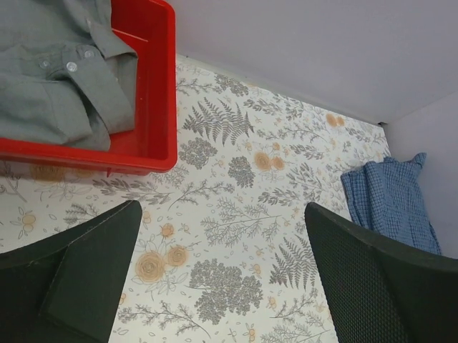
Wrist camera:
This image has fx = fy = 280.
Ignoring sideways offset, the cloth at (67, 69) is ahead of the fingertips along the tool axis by 22.3 cm.
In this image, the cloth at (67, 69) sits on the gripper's left.
